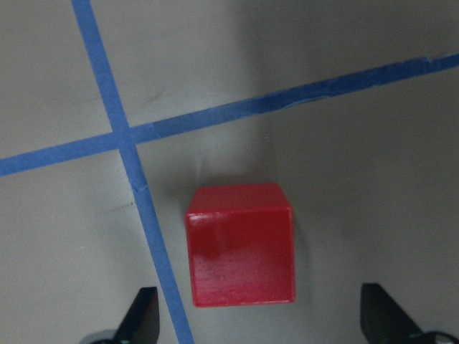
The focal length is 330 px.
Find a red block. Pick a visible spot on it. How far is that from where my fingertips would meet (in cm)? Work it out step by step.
Where the fingertips would meet: pixel (257, 292), depth ~ 16.0 cm
Red block: pixel (239, 227), depth ~ 15.2 cm
Forward = object depth - fingertip depth = 15.2 - 16.0 = -0.8 cm
Right of the fingertips ~ -0.9 cm
Down from the fingertips ~ -3.3 cm
Straight-line distance = sqrt(forward**2 + right**2 + down**2) = sqrt((-0.8)**2 + (-0.9)**2 + (-3.3)**2) = 3.5 cm
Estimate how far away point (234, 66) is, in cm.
18.2
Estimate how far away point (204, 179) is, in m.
0.195
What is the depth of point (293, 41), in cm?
17.9
